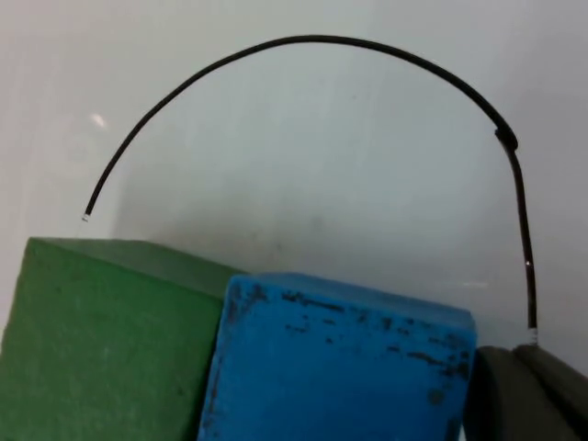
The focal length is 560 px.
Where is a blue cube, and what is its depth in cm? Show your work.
Pixel: (322, 360)
Endpoints: (214, 357), (472, 357)
Size in the image = 472 - 214 = 258 px
Physical size ≈ 4.9 cm
Distance = focal length * physical size / size in the image = 560 * 4.9 / 258 = 10.6 cm
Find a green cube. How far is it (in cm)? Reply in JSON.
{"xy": [111, 333], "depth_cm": 12.2}
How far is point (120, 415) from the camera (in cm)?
12.0
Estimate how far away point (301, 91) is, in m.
0.167
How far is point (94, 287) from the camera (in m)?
0.124
